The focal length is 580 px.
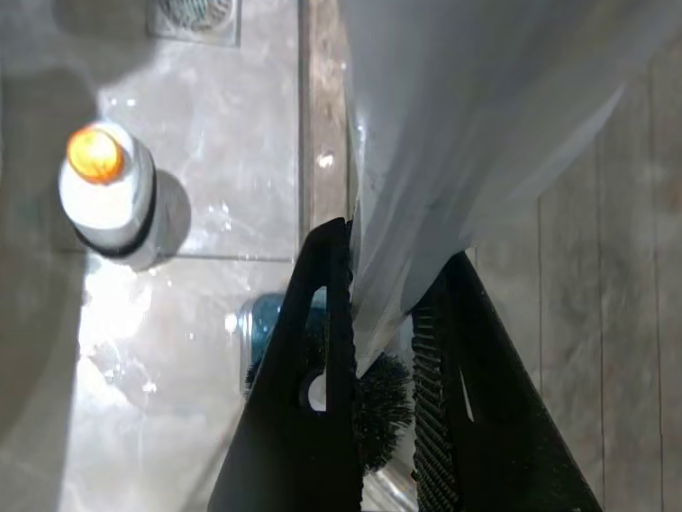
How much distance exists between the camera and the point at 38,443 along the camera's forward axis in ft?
1.807

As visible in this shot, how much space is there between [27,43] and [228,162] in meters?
0.237

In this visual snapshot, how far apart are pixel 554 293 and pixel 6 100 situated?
63.7cm

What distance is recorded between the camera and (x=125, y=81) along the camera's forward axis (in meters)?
0.616

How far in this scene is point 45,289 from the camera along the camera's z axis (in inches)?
22.37

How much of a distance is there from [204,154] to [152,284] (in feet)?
0.490

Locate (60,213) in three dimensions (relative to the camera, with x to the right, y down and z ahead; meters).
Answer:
(-0.284, -0.043, 0.580)

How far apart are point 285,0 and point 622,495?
0.701 m

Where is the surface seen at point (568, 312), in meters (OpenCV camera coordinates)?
(0.270, 0.067, 0.700)

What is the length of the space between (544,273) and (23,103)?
603 mm

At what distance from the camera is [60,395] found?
0.561m

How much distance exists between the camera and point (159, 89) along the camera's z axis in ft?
2.046

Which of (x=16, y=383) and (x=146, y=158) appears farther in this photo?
(x=16, y=383)

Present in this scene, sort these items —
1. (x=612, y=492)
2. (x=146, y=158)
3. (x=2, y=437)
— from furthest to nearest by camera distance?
(x=612, y=492) > (x=2, y=437) > (x=146, y=158)

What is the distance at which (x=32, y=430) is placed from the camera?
55.0 cm

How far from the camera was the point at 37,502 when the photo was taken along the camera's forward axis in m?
0.545

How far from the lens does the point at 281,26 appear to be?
0.669 m

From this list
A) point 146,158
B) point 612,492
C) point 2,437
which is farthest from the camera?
point 612,492

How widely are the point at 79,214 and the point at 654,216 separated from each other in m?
0.682

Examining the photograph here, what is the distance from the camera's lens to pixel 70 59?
604mm

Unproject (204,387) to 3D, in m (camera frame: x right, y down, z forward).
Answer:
(-0.142, 0.136, 0.599)

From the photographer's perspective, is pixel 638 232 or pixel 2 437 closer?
pixel 2 437

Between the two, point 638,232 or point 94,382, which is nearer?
point 94,382
